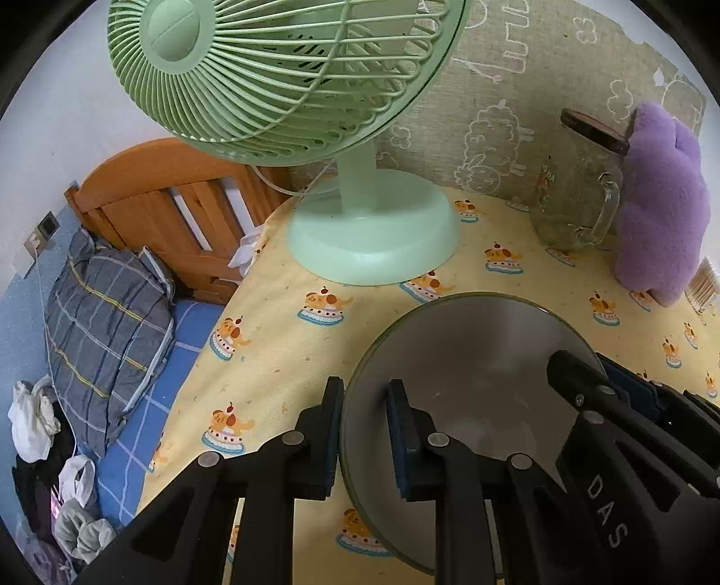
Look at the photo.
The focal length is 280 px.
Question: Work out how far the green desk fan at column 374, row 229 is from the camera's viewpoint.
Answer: roughly 231mm

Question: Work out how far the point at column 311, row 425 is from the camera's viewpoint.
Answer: roughly 89mm

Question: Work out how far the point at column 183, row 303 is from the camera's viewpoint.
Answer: roughly 633mm

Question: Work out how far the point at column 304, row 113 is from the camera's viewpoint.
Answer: roughly 93mm

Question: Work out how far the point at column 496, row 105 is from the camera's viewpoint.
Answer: roughly 203mm

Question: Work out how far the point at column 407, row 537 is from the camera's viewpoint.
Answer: roughly 81mm

